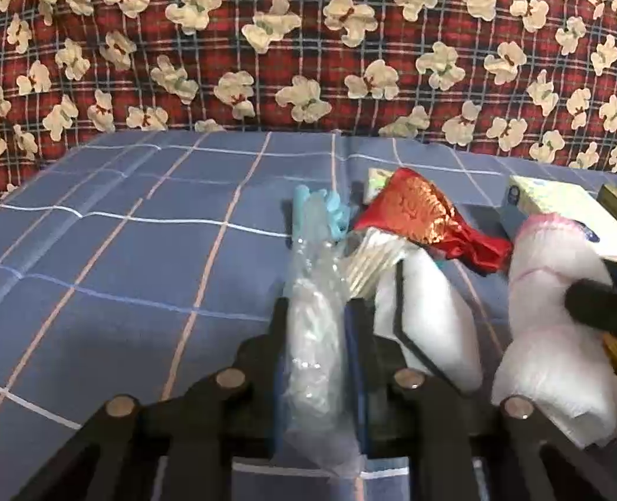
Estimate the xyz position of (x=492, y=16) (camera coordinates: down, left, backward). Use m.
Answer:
(-0.323, -0.259, -0.379)

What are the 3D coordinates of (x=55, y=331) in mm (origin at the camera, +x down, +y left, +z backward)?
(51, 148, -171)

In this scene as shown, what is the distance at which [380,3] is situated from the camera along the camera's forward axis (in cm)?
37.6

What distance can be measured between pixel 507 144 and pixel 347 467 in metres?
0.572

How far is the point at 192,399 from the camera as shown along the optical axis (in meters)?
0.074

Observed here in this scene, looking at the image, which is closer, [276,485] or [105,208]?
[276,485]

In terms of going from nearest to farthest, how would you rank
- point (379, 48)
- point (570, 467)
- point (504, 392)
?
point (570, 467) < point (504, 392) < point (379, 48)

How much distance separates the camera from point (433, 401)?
0.234ft

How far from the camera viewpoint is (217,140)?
1.509 ft

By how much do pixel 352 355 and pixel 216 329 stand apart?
4.69 inches

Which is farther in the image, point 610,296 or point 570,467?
point 610,296

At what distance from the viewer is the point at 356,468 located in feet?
0.326

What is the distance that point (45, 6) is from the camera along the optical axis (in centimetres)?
35.7

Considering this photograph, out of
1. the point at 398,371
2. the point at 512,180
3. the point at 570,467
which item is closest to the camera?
the point at 570,467

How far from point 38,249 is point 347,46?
42.3 cm

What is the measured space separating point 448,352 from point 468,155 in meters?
0.426

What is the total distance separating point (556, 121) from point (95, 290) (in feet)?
2.212

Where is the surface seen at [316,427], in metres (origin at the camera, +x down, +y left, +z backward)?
(0.047, -0.002, -0.087)

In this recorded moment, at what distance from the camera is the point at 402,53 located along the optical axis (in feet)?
1.380

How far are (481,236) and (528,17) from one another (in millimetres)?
401

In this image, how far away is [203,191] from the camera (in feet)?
1.079

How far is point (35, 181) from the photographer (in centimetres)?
32.9

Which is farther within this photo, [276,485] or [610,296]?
[276,485]
